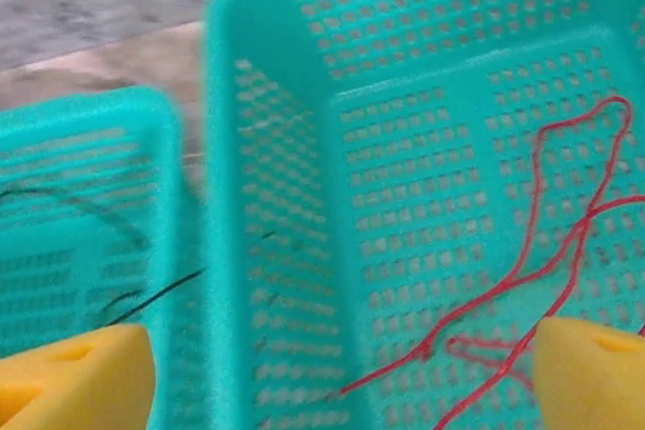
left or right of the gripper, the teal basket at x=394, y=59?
Right.
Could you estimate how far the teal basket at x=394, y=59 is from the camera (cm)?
36.1 cm.
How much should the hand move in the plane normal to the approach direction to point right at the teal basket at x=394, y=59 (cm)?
3.7 cm right and 3.6 cm down.
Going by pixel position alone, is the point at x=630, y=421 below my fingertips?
Yes.
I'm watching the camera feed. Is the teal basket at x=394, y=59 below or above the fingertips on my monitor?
Above.
